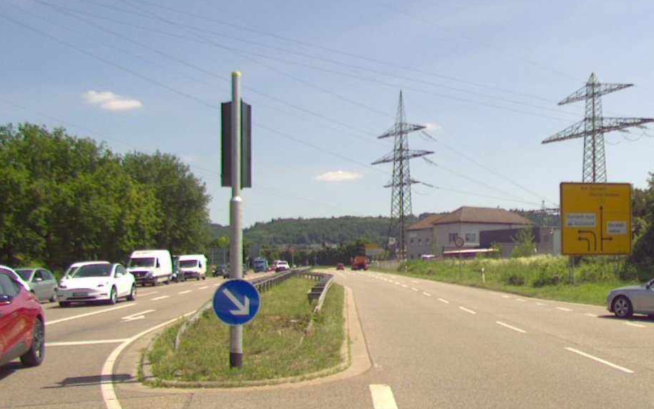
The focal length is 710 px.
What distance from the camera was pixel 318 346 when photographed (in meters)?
11.7

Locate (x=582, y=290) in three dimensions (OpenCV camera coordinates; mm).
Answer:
(11289, 3705, 29869)

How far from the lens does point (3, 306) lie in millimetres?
10138

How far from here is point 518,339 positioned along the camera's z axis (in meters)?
13.6

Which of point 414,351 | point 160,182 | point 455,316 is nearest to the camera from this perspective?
point 414,351

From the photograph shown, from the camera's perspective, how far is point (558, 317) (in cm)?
1956

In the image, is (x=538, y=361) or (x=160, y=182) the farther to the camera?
(x=160, y=182)

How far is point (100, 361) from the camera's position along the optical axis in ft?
37.5

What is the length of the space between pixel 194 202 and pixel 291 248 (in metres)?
19.2

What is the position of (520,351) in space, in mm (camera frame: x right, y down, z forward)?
(3223, 2400, 11412)

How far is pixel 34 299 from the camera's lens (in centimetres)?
1148

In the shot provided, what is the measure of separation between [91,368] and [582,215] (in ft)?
87.1

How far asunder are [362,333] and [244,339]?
11.6 feet

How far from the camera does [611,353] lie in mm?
11168

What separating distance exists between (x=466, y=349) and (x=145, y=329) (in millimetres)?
7972

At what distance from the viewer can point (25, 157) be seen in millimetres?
50752

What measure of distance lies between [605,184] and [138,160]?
62.0 metres

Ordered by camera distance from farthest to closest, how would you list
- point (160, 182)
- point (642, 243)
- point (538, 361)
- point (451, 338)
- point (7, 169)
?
point (160, 182)
point (7, 169)
point (642, 243)
point (451, 338)
point (538, 361)

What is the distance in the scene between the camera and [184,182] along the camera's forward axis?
82.3 metres

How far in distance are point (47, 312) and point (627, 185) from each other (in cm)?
2753

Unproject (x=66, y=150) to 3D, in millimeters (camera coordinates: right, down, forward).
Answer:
(-16633, -3309, 50635)

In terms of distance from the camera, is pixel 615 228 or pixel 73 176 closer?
pixel 615 228

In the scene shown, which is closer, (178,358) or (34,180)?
(178,358)
